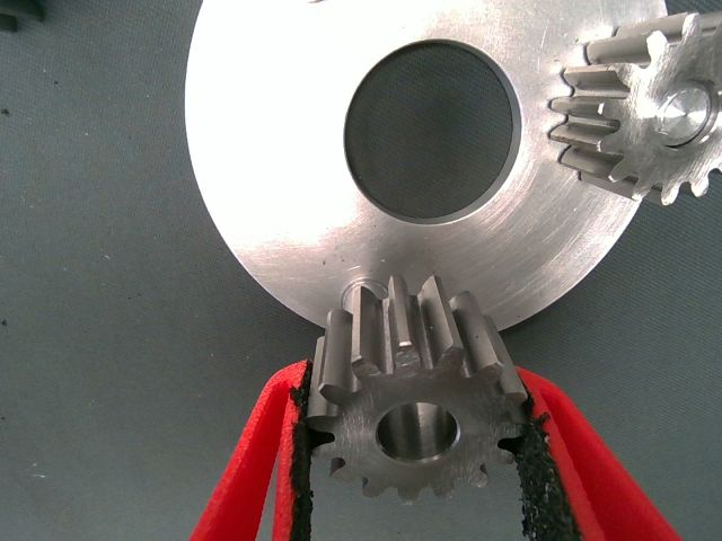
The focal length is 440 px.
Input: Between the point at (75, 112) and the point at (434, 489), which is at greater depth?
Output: the point at (75, 112)
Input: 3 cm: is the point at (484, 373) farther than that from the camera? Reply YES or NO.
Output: YES
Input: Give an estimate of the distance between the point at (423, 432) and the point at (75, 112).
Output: 12.2 cm
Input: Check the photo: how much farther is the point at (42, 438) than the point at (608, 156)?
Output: 5.5 cm
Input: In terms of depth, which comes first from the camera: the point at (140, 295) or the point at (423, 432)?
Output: the point at (423, 432)
